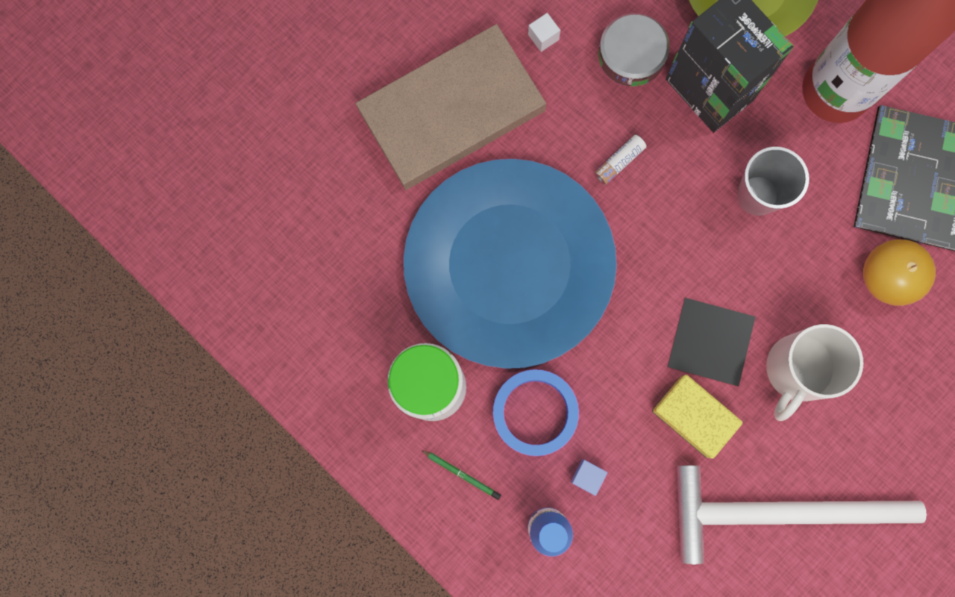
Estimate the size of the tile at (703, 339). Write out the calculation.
Actual size ≈ 8.7 cm
Edge pixels: (676, 333), (747, 350)
Apparent size = √((747 - 676)² + (350 - 333)²) = 73 px
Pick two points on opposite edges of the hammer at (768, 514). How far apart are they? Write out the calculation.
Actual size ≈ 28.0 cm
Edge pixels: (679, 514), (925, 514)
Apparent size = 925 - 679 = 246 px
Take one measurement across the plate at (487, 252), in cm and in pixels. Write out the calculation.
Actual size ≈ 25.6 cm
Edge pixels: (415, 216), (604, 310)
Apparent size = √((604 - 415)² + (310 - 216)²) = 211 px
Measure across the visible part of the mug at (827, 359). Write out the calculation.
Actual size ≈ 10.5 cm
Edge pixels: (772, 383), (858, 346)
Apparent size = √((858 - 772)² + (383 - 346)²) = 94 px
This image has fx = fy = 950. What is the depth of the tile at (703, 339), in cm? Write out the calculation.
Distance = focal length · actual size / apparent size = 950 · 8.7 / 73 = 113.2 cm
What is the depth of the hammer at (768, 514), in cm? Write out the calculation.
Distance = focal length · actual size / apparent size = 950 · 28.0 / 246 = 108.1 cm
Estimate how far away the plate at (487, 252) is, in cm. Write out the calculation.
Distance = focal length · actual size / apparent size = 950 · 25.6 / 211 = 115.3 cm
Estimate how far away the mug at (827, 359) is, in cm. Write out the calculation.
Distance = focal length · actual size / apparent size = 950 · 10.5 / 94 = 106.1 cm
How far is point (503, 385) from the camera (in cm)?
111.7
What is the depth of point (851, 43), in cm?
102.5
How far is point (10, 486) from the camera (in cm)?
201.3
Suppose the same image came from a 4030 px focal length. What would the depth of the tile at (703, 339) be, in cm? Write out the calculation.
Distance = focal length · actual size / apparent size = 4030 · 8.7 / 73 = 480.3 cm
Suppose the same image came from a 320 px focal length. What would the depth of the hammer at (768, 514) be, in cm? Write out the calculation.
Distance = focal length · actual size / apparent size = 320 · 28.0 / 246 = 36.4 cm
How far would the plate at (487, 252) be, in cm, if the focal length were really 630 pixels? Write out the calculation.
Distance = focal length · actual size / apparent size = 630 · 25.6 / 211 = 76.4 cm
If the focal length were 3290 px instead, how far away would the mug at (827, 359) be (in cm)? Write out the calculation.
Distance = focal length · actual size / apparent size = 3290 · 10.5 / 94 = 367.5 cm
